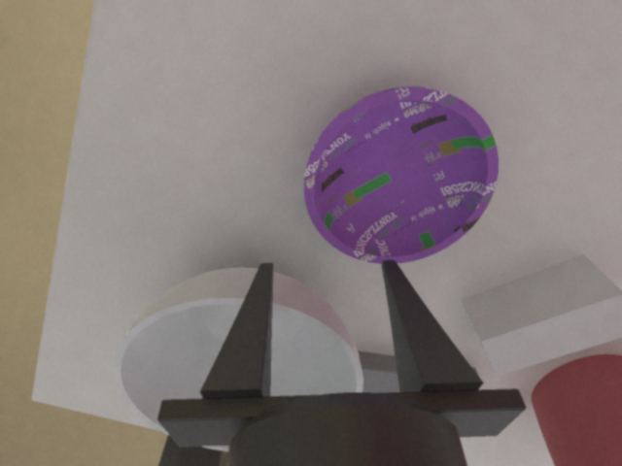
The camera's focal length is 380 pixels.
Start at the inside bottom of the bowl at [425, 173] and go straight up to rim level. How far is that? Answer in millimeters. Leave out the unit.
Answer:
17
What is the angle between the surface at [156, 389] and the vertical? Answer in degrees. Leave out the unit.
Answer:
15
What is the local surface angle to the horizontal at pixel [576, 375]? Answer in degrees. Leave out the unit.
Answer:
80
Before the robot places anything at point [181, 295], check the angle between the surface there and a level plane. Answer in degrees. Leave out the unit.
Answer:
84
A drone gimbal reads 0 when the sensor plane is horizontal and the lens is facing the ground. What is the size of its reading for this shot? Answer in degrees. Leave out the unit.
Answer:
33
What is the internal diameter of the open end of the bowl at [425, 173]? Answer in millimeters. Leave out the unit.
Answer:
78
